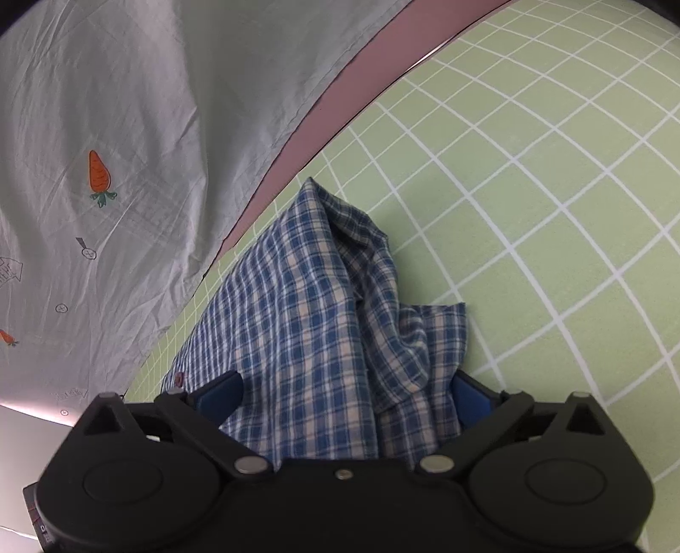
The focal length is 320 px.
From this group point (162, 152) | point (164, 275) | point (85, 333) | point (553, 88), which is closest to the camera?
point (553, 88)

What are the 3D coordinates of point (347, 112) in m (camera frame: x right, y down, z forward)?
(0.000, -0.188, 0.288)

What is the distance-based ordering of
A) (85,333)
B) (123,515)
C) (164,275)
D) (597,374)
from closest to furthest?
1. (123,515)
2. (597,374)
3. (164,275)
4. (85,333)

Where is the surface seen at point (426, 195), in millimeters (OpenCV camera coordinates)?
(52, -65, 198)

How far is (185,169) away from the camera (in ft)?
0.969

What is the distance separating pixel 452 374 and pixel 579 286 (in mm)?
73

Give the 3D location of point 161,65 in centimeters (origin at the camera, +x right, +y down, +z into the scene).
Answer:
(-17.0, -20.9, 19.5)

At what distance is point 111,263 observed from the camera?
0.365m

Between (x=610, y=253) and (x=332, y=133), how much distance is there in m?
0.280

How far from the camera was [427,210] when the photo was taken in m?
0.193

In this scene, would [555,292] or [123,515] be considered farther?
[555,292]

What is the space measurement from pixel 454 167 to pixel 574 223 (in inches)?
3.54

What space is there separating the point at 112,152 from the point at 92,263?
7.68 inches

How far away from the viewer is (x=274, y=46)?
23.4 cm

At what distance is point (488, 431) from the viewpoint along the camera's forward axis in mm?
68

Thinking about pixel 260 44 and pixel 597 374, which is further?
pixel 260 44

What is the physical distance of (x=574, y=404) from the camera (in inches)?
2.82

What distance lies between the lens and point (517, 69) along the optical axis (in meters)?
0.172

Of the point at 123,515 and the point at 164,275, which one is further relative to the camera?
the point at 164,275

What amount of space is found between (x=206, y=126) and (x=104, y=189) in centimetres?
14.6

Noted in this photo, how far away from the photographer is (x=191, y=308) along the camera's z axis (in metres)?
0.417

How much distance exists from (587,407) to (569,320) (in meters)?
0.060

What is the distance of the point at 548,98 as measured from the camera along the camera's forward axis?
150 millimetres
